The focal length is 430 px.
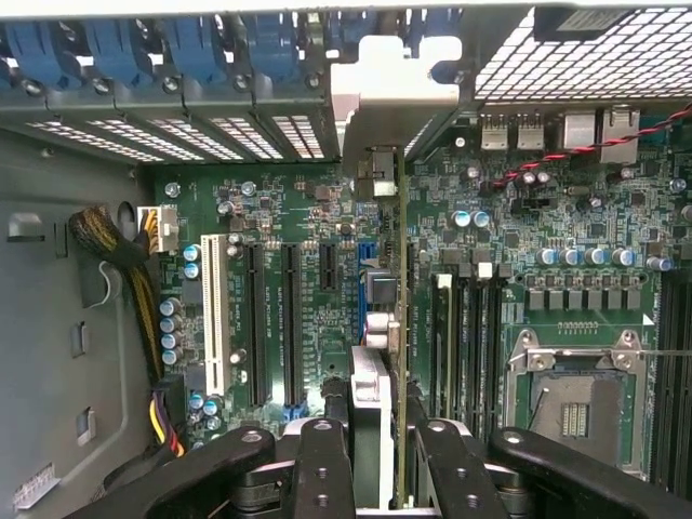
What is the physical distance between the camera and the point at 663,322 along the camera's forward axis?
0.746ft

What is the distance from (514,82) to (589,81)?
0.094ft

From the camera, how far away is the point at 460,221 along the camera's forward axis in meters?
0.223

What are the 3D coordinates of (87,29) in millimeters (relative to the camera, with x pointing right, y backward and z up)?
(-64, -105, 59)

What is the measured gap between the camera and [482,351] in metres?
0.233

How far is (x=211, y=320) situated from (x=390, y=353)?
121 millimetres

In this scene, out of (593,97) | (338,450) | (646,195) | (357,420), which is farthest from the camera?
(646,195)

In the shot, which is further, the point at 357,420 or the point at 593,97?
the point at 593,97

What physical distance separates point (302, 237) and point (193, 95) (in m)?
0.119

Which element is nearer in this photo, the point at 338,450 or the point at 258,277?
the point at 338,450

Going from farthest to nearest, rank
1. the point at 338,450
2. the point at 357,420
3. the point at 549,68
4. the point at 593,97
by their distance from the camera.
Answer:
1. the point at 593,97
2. the point at 549,68
3. the point at 357,420
4. the point at 338,450

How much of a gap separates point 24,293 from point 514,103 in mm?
211

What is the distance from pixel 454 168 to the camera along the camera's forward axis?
226 mm

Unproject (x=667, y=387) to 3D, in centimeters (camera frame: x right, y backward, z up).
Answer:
(17.7, -23.0, -6.7)

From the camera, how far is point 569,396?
0.232 metres

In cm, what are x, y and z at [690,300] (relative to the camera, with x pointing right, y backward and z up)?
(18.5, -22.6, -1.9)

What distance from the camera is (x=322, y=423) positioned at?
0.114 m

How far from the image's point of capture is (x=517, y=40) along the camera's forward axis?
0.420 feet

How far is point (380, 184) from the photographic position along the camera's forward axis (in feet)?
0.410

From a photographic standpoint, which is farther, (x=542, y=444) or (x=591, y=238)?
(x=591, y=238)

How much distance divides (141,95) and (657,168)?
24.6cm

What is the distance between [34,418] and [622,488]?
183 millimetres

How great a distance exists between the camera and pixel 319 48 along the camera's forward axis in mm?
116
